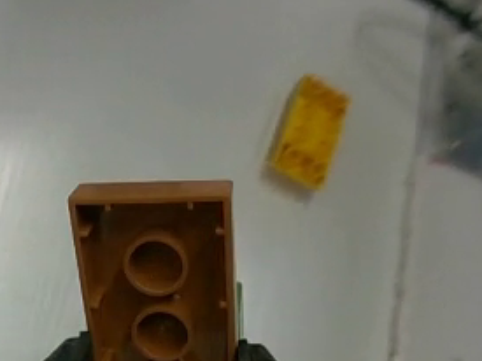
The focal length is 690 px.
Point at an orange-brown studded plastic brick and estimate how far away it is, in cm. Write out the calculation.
Pixel: (153, 242)
Opposite edges: (89, 323), (234, 318)
Apparent span = sqrt((234 - 89)**2 + (323 - 318)**2) = 145 px
Actual span ~ 3.1 cm
Depth = focal length * actual span / apparent span = 690 * 3.1 / 145 = 14.8 cm
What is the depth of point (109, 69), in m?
0.365
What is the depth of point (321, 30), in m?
0.424
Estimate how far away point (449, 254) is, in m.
0.416
